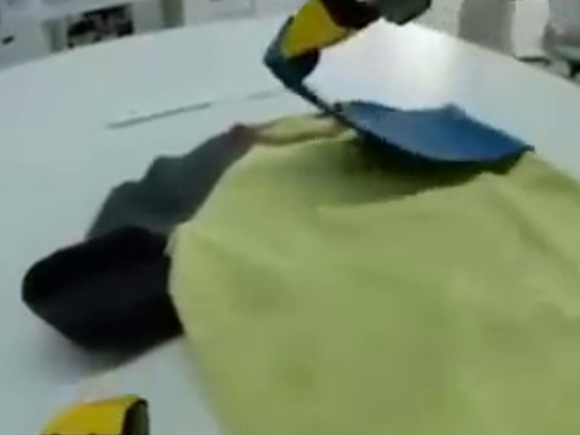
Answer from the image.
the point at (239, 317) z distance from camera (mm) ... 218
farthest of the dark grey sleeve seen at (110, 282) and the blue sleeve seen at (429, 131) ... blue sleeve
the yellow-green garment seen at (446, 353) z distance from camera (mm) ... 200
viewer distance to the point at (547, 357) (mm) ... 190
